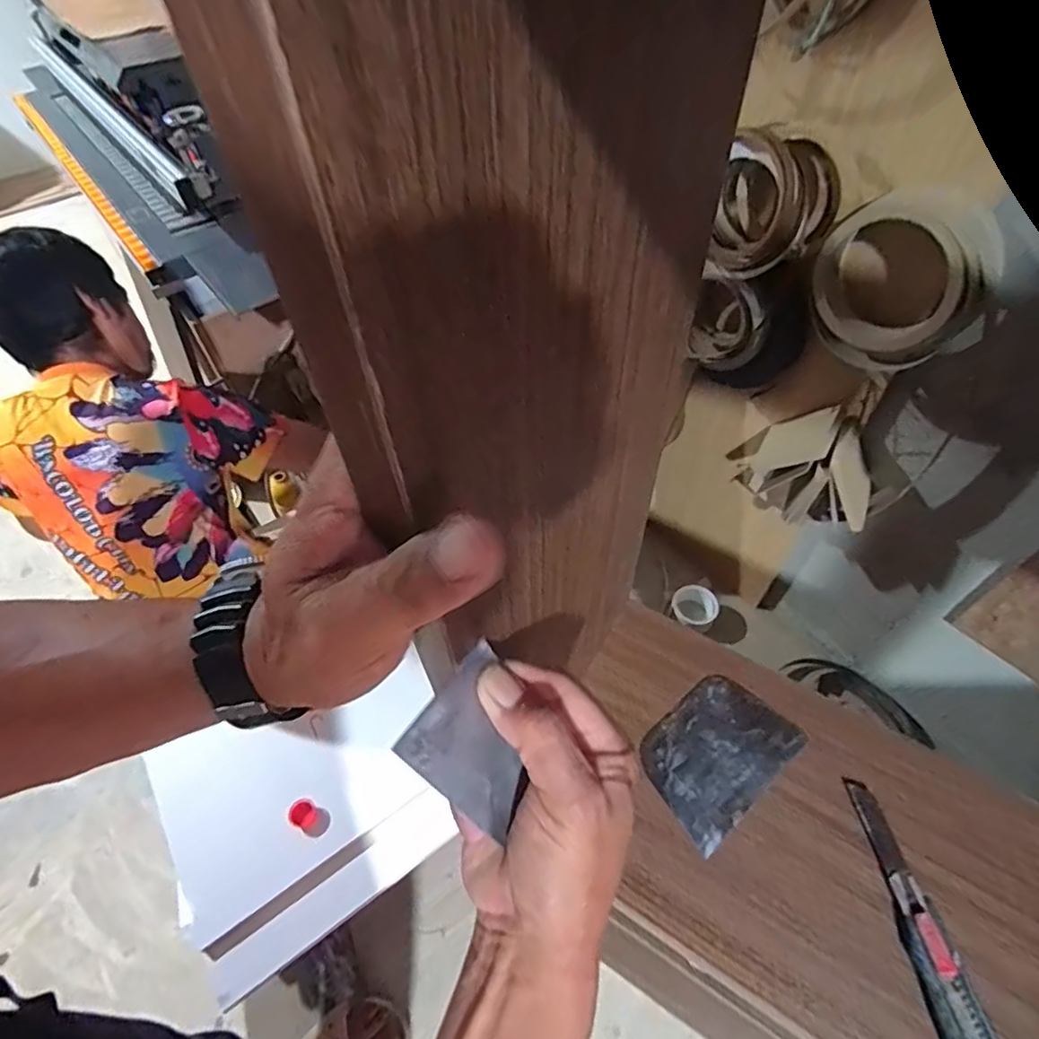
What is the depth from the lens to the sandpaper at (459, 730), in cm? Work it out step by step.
Edge pixels: (492, 649), (402, 762)
True size parallel to the image plane: about 6.4 cm
Size in the image = sqrt((492 - 402)^2 + (762 - 649)^2) = 144 px
Focal length: about 580 px
Depth = focal length * true size / size in the image = 580 * 6.4 / 144 = 25.8 cm
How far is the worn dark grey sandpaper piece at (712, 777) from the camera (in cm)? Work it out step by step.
Edge pixels: (795, 724), (693, 844)
True size parallel to the image plane: about 14.1 cm
Size in the image = sqrt((795 - 693)^2 + (844 - 724)^2) = 157 px
Depth = focal length * true size / size in the image = 580 * 14.1 / 157 = 52.1 cm
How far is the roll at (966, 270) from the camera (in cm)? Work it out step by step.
Edge pixels: (811, 282), (1000, 282)
True size parallel to the image plane: about 26.7 cm
Size in the image = 1000 - 811 = 189 px
Depth = focal length * true size / size in the image = 580 * 26.7 / 189 = 81.9 cm
